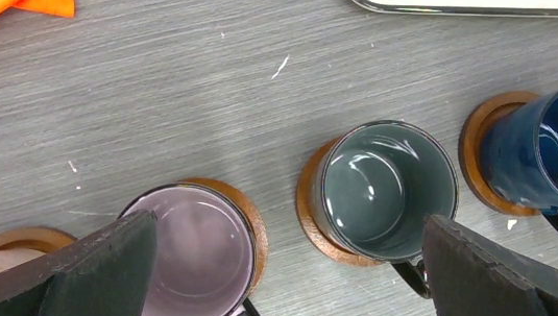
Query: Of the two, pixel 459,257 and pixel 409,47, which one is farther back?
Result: It's pixel 409,47.
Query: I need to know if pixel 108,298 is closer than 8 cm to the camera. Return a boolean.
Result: False
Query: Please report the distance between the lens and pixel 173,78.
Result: The depth is 37.6 cm.
